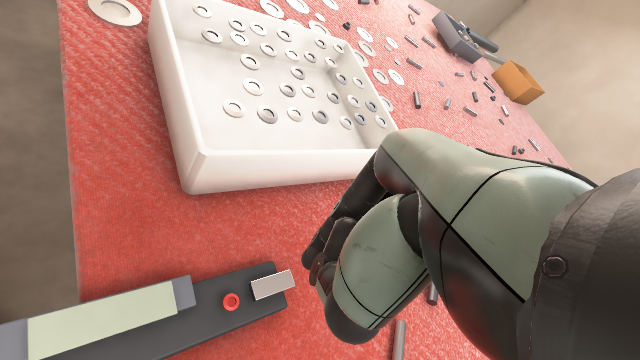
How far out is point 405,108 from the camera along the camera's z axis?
802mm

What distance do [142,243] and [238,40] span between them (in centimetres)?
28.6

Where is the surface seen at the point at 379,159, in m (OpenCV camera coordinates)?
(0.026, -0.009, 0.125)

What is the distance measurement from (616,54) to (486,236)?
325.2cm

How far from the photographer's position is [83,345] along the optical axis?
224 millimetres

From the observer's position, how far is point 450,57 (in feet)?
4.443

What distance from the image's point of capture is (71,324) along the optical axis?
21.8cm

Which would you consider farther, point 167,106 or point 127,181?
point 167,106

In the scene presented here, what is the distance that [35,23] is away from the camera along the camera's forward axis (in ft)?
3.812

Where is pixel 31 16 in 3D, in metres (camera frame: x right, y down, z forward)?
(-1.165, -0.660, 1.168)

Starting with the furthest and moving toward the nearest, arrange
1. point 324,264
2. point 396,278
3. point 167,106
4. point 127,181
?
point 167,106 > point 127,181 > point 324,264 > point 396,278

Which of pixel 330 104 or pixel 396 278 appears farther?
pixel 330 104

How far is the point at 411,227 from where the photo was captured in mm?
85

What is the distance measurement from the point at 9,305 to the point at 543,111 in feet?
11.395

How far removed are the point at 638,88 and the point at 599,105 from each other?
0.226 meters

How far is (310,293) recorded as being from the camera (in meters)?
0.367

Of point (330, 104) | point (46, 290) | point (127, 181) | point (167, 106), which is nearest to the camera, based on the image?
point (127, 181)

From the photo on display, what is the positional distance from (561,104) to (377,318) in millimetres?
3228

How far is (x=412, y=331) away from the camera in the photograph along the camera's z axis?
0.421m

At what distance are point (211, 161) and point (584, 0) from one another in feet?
10.971

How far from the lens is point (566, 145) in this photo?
248.0 cm

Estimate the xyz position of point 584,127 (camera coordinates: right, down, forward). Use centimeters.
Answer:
(217.9, -43.3, 238.4)

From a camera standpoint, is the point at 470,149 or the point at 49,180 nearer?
the point at 470,149
